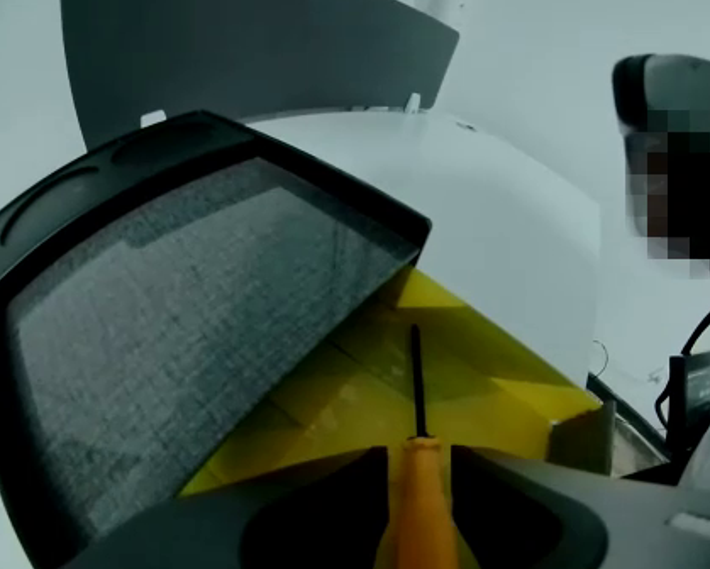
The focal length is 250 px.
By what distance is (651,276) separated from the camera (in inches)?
19.59

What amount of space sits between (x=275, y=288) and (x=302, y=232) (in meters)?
0.039

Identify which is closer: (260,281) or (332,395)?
(260,281)

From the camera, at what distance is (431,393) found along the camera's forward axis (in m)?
0.141

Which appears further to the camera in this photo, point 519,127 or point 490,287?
point 519,127

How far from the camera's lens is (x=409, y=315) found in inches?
6.69

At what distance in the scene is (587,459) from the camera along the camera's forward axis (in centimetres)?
7.9

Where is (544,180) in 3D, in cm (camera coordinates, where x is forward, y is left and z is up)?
(51.4, -45.6, 28.2)

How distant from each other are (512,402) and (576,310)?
16.0cm

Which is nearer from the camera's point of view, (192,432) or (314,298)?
(192,432)

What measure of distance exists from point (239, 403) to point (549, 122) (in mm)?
979

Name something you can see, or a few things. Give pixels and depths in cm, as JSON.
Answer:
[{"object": "screwdriver", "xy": [421, 525], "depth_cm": 7.9}]

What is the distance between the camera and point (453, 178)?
368 mm

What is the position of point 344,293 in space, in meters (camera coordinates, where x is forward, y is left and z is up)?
(0.114, 0.005, -0.004)

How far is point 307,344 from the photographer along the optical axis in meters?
0.095

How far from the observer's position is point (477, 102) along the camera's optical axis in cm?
71.1

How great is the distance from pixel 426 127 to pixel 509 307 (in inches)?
21.02

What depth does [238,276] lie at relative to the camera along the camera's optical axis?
0.113 meters
